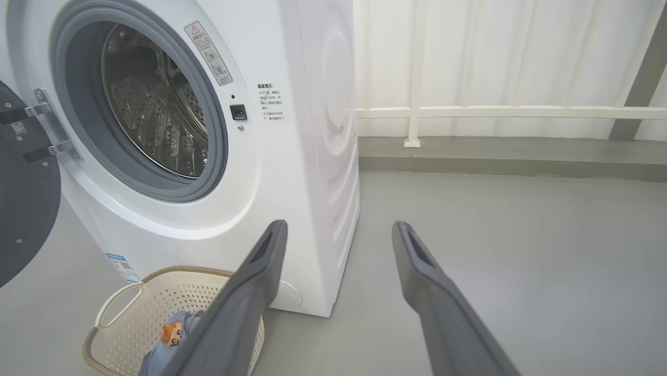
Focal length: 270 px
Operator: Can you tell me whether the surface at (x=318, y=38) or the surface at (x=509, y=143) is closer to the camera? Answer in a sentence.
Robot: The surface at (x=318, y=38) is in front.
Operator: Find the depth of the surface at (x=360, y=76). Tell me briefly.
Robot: 1.26 m or so.
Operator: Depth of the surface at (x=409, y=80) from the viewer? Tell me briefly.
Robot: Around 1.21 m.
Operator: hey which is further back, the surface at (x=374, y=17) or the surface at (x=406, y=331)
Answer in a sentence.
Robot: That would be the surface at (x=374, y=17).
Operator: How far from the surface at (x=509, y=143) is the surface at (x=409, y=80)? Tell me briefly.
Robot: Around 0.54 m.
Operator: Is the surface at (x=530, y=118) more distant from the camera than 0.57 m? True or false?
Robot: True.
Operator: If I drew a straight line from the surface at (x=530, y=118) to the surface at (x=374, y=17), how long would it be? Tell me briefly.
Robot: Around 0.84 m.
